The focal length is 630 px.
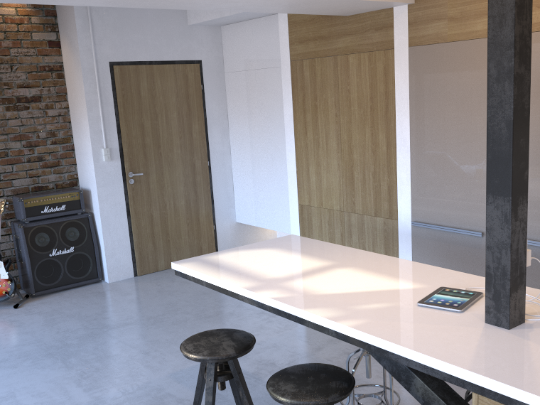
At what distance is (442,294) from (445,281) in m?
0.21

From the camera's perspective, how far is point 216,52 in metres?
6.78

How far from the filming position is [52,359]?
14.7 feet

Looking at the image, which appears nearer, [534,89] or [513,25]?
[513,25]

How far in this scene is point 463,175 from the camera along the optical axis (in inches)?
153

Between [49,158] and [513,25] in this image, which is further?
[49,158]

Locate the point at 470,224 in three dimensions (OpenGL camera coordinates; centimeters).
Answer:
(126, -14, -389)

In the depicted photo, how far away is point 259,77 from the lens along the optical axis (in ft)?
20.9

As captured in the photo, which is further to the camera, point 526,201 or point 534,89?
point 534,89

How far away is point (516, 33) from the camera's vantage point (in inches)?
77.3

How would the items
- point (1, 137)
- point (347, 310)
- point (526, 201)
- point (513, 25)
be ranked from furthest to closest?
point (1, 137), point (347, 310), point (526, 201), point (513, 25)

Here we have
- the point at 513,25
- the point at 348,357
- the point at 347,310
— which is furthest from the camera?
the point at 348,357

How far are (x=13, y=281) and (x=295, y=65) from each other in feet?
10.4

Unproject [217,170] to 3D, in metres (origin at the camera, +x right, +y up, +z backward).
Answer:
(-0.57, 0.35, -6.93)

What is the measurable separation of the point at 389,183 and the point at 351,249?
118 cm

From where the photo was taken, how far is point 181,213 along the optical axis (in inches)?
264

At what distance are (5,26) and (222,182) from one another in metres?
2.57

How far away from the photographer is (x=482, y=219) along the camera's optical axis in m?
3.81

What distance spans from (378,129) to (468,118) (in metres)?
0.76

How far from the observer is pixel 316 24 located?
4.77 metres

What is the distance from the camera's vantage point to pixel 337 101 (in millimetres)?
4707

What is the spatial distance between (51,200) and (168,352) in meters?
2.36

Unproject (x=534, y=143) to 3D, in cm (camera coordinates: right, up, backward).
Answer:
(147, 33, -346)
